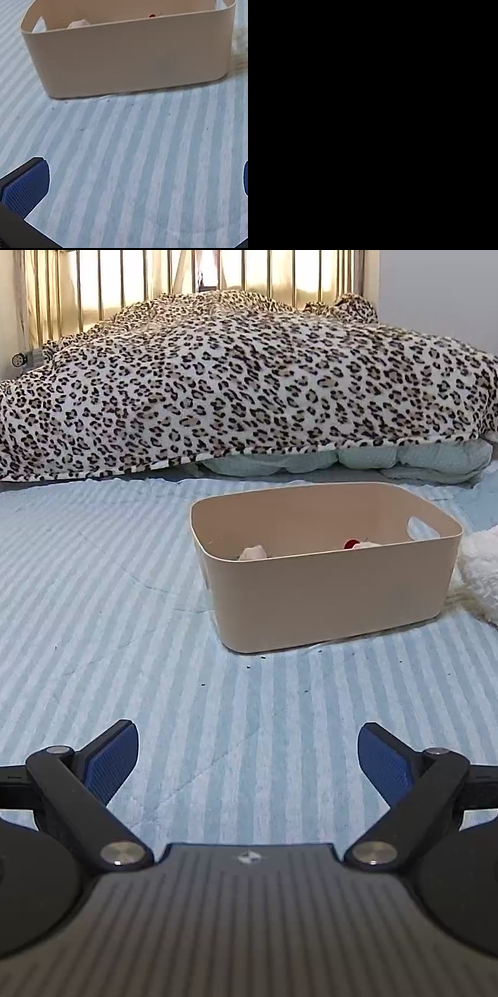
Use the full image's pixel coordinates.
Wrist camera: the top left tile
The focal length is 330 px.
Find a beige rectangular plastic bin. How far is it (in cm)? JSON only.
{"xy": [131, 59], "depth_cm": 42.2}
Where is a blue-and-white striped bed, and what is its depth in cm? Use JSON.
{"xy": [153, 138], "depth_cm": 39.7}
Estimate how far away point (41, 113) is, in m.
0.440
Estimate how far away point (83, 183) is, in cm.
34.9
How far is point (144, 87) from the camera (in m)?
0.453
